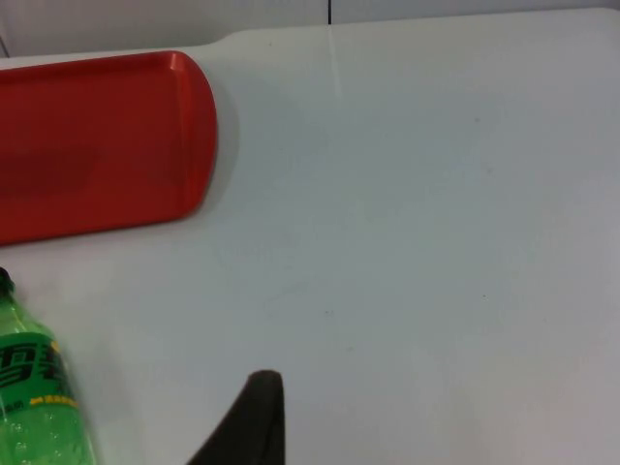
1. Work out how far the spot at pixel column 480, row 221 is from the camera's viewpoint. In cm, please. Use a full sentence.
Relative to the camera, the spot at pixel column 480, row 221 sits at a depth of 52.0 cm.
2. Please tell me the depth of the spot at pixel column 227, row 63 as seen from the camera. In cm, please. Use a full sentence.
The z-distance from the camera to the spot at pixel column 227, row 63 is 68.5 cm.
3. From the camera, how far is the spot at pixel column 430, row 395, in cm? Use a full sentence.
Measured from the camera, the spot at pixel column 430, row 395 is 41.7 cm away.
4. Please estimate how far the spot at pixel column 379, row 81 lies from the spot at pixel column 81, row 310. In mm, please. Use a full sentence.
The distance separating the spot at pixel column 379, row 81 and the spot at pixel column 81, row 310 is roughly 394 mm.
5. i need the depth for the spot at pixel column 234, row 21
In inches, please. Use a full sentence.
The range from the camera to the spot at pixel column 234, row 21 is 28.4 in.
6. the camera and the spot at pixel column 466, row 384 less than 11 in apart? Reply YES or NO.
NO
